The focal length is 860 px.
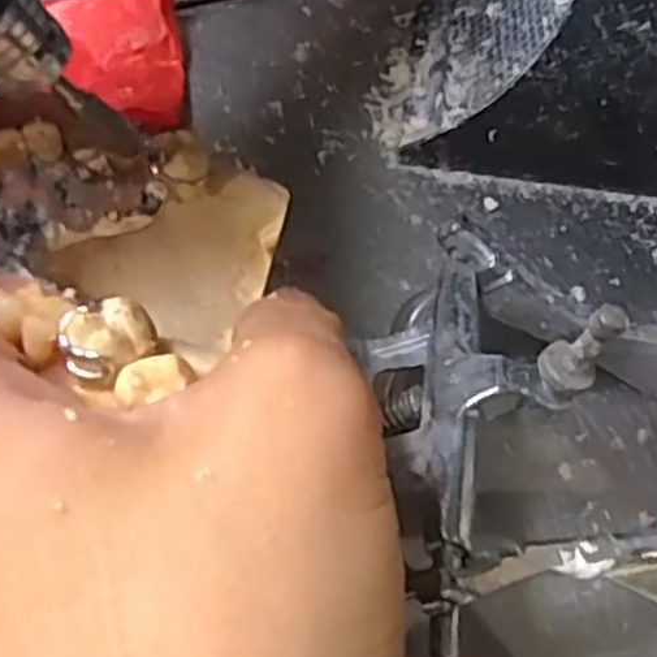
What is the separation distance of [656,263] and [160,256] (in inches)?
5.42

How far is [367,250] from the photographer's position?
22.9cm

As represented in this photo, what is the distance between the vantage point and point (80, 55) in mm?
258

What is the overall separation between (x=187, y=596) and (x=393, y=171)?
0.164 meters

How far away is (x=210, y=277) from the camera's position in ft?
0.535

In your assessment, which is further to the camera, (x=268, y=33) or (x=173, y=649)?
(x=268, y=33)

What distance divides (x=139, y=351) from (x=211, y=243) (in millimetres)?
39

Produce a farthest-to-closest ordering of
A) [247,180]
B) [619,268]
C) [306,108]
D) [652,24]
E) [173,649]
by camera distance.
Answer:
1. [306,108]
2. [619,268]
3. [652,24]
4. [247,180]
5. [173,649]

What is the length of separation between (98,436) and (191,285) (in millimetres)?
55

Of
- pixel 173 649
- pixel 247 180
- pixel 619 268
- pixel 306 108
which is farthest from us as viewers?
pixel 306 108

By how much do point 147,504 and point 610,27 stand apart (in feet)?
0.489

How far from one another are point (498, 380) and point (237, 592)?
0.082m

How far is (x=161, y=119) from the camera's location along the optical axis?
0.781 feet

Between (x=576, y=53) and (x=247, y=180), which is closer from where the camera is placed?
(x=247, y=180)

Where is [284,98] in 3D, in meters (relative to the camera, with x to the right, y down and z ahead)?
(-0.013, -0.069, 0.254)

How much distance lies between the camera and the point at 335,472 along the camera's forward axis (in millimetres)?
110

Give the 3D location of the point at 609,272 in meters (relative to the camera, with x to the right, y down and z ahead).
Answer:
(0.076, -0.015, 0.227)

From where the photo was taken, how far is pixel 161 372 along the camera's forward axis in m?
0.127

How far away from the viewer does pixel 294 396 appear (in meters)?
0.113

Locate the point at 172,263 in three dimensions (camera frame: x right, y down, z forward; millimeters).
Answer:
(-28, -12, 161)

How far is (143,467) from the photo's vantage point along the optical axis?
4.32 inches

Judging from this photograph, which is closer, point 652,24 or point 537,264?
point 652,24

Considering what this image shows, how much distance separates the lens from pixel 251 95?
254mm
